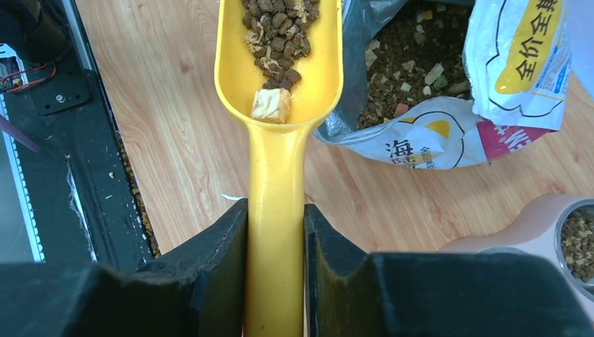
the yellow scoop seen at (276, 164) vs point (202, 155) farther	point (202, 155)
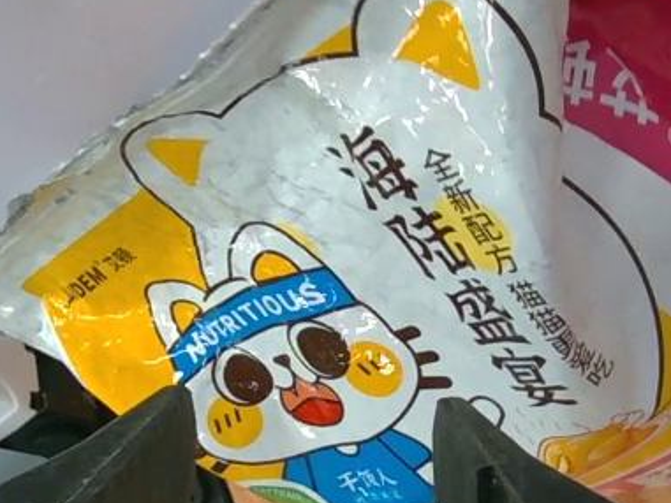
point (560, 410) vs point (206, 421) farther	point (206, 421)
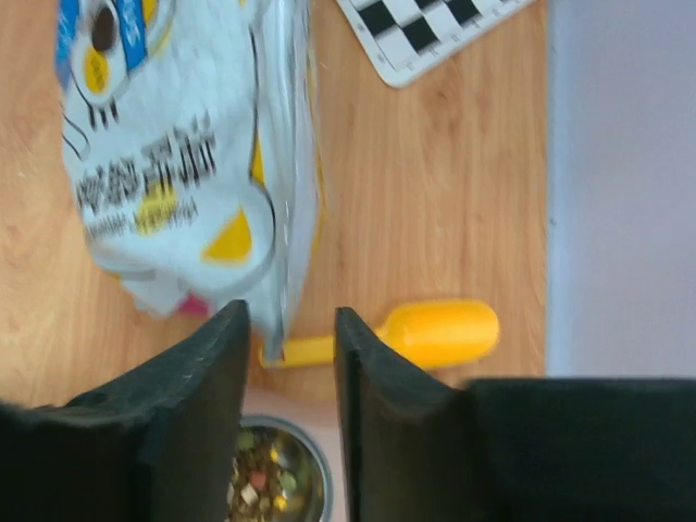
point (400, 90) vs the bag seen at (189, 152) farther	point (400, 90)
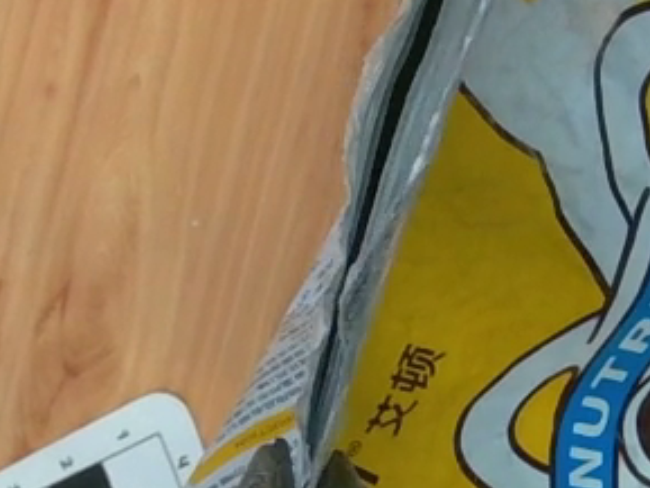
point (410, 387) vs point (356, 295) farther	point (410, 387)
